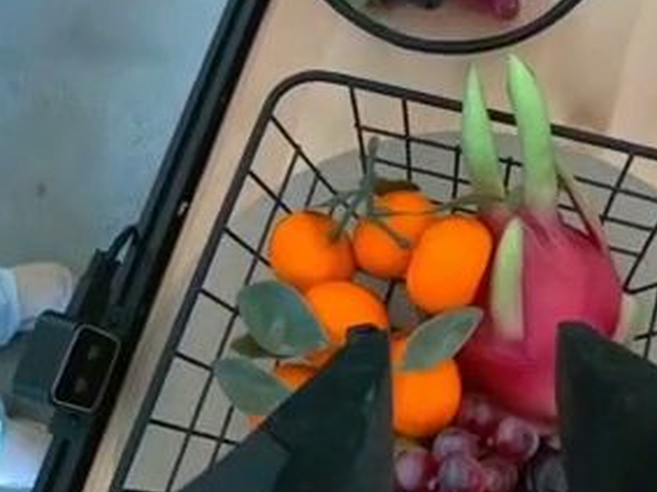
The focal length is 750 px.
<question>What's farther from the viewpoint: the spot at x=451, y=400 or the spot at x=121, y=26? Reply in plain English.</question>
<answer>That's the spot at x=121, y=26.</answer>
<question>In terms of distance to the camera, which is greater: the spot at x=107, y=10 or the spot at x=293, y=367? Reply in plain English.</question>
<answer>The spot at x=107, y=10 is farther.</answer>
<question>Compute the depth of the spot at x=284, y=360 in camera coordinates. Report lengths in centimetres. Reply in plain English.</question>
<answer>That's 34.3 cm.</answer>
<question>Nearer to camera: the spot at x=189, y=432, or the spot at x=384, y=309? Reply in plain English.</question>
<answer>Looks like the spot at x=384, y=309.</answer>
<question>How far are the spot at x=121, y=26 and the spot at x=293, y=367 from each other in centimetres? Reply in plain English.</question>
<answer>Around 134.1 cm, point to point.</answer>
